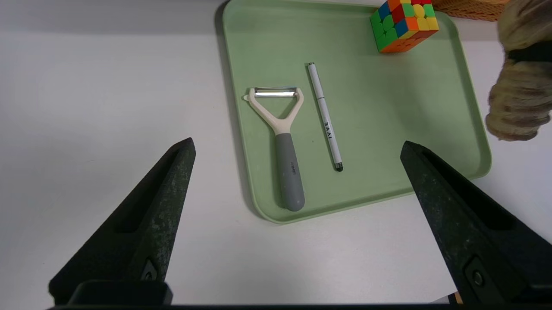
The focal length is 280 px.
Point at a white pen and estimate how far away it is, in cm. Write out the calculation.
Location: (324, 116)
Edges: (311, 62), (340, 171)
Size in pixels = sqrt((340 - 311)^2 + (171 - 62)^2) = 113 px
Physical size: about 13.8 cm
Distance from the camera = focal length * physical size / size in pixels = 280 * 13.8 / 113 = 34.2 cm
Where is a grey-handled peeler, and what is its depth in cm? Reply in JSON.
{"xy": [280, 137], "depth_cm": 30.7}
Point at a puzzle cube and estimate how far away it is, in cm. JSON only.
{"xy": [403, 23], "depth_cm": 34.9}
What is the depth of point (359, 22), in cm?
39.3
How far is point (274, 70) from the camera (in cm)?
33.6
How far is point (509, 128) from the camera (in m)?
0.279
